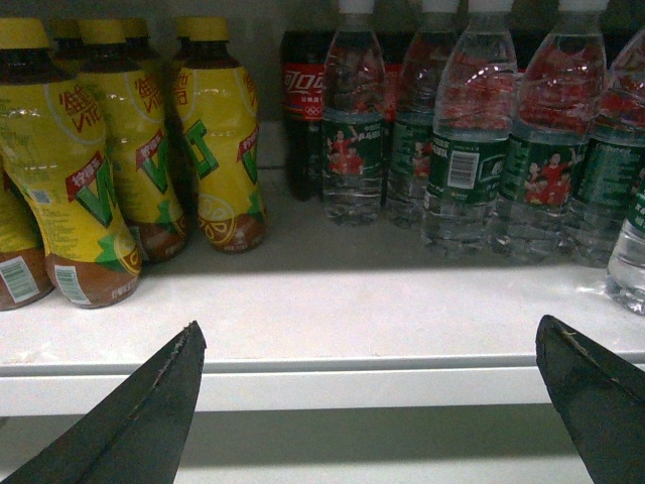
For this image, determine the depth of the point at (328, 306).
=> about 33.3 centimeters
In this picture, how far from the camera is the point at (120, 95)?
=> about 30.3 centimeters
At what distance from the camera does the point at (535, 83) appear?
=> about 31.4 centimeters
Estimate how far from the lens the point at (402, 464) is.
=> about 46.2 centimeters
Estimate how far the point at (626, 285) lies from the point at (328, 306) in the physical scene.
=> about 23.9 centimeters
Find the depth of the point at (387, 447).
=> about 48.0 centimeters
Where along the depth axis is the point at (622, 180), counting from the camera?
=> about 33.2 centimeters
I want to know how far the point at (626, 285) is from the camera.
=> about 32.1 centimeters
